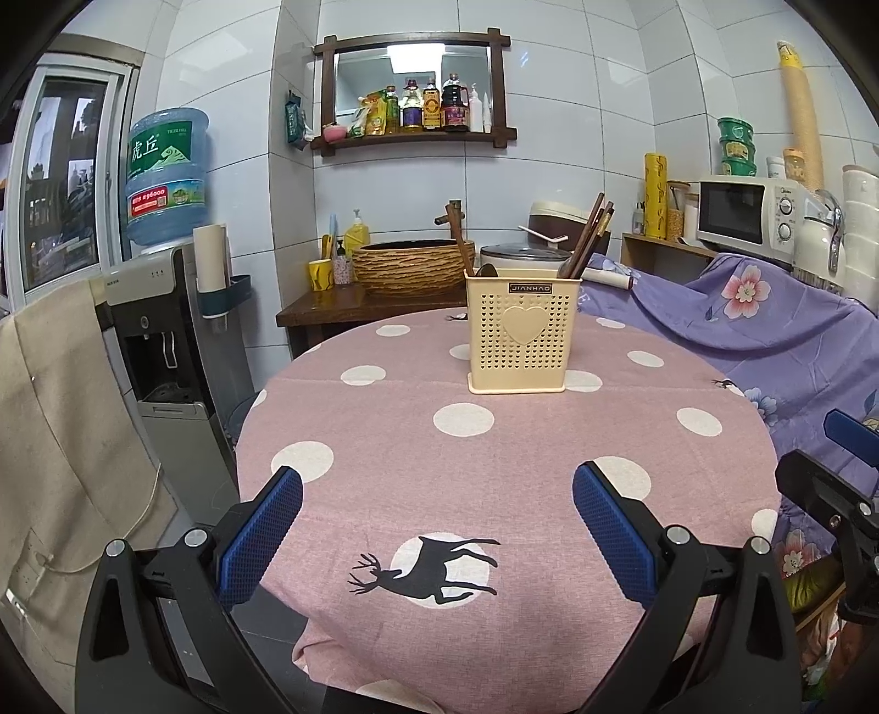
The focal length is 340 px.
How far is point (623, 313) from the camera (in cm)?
82.7
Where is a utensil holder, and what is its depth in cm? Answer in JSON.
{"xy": [520, 313], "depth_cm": 39.4}
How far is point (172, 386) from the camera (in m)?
0.753
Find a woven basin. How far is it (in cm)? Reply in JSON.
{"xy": [404, 266], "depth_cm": 87.1}
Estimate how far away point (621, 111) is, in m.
0.988
